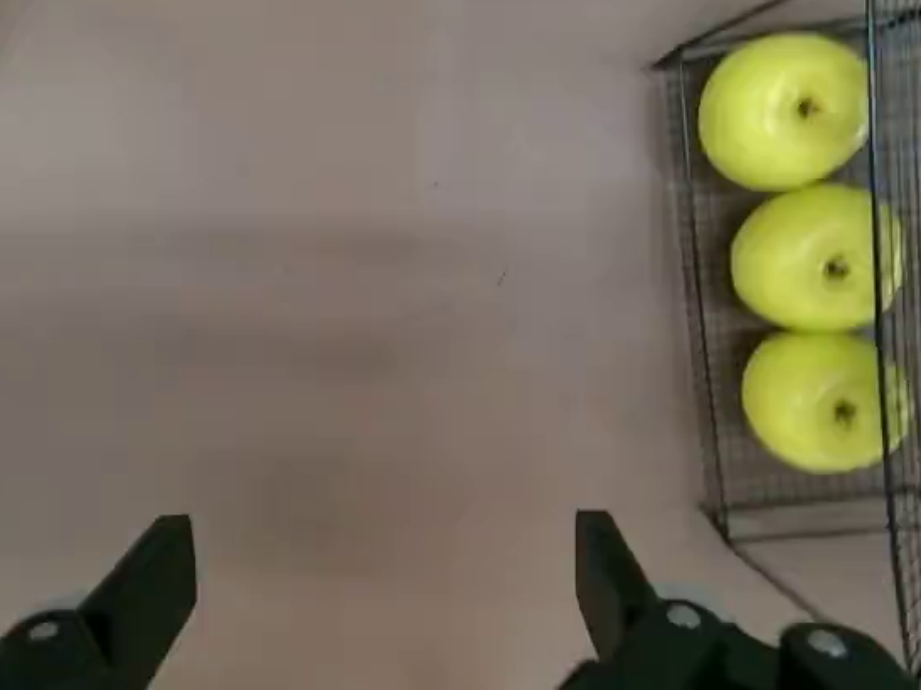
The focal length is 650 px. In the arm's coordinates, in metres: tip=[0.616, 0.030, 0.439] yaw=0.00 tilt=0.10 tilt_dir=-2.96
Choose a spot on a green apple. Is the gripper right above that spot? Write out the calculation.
Green apple: pixel (782, 113)
Where the gripper would land: (467, 286)
Offset right in the picture ~ 0.217 m
Offset up in the picture ~ 0.131 m
Picture right, in the arm's axes = (cos(yaw), sin(yaw)) = (cos(0.00), sin(0.00)) = (1.000, 0.000)
Picture up, in the arm's axes = (-sin(yaw), cos(yaw)) = (0.000, 1.000)
Move = offset right * picture right + offset up * picture up = 0.217 * (1.000, 0.000) + 0.131 * (0.000, 1.000) = (0.217, 0.131) m
Goal = tip + move = (0.616, 0.030) + (0.217, 0.131) = (0.833, 0.161) m
Distance to move = sqrt(0.217**2 + 0.131**2) = 0.253 m
Lined up (within 0.02 m)? 0.253 >= 0.02, so no
